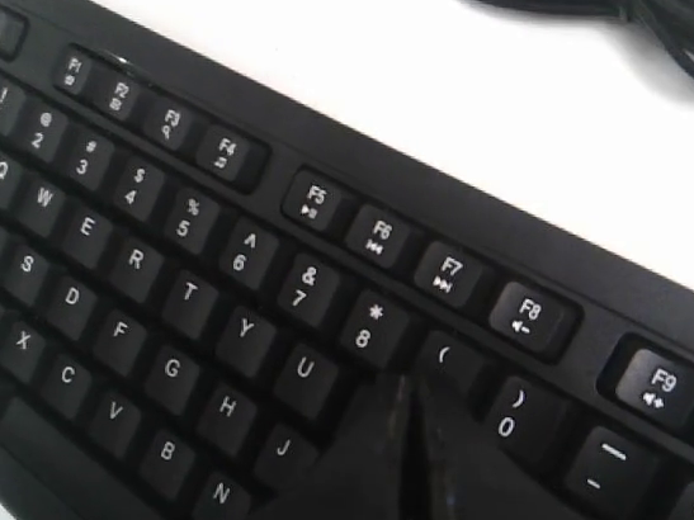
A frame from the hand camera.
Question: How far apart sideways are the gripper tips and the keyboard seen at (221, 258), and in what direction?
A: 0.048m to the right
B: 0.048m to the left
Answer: B

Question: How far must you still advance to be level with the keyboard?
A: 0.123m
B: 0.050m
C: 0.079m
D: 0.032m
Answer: B

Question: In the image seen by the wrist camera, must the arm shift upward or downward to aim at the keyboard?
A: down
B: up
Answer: B

